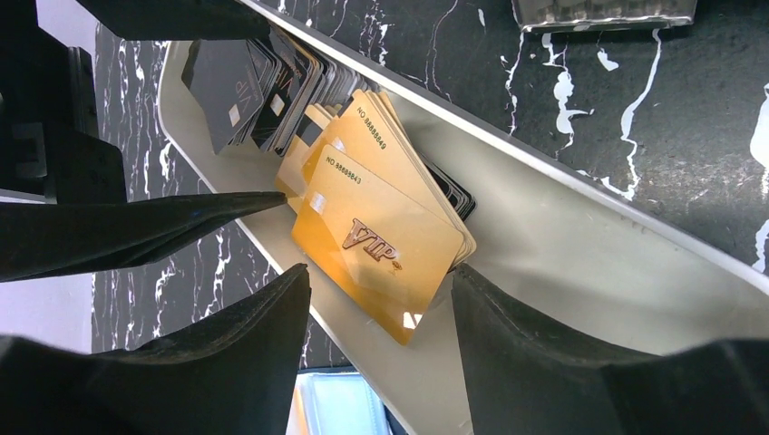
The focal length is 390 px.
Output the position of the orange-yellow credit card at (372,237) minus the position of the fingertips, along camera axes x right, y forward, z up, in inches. (0.1, 0.8, 0.4)
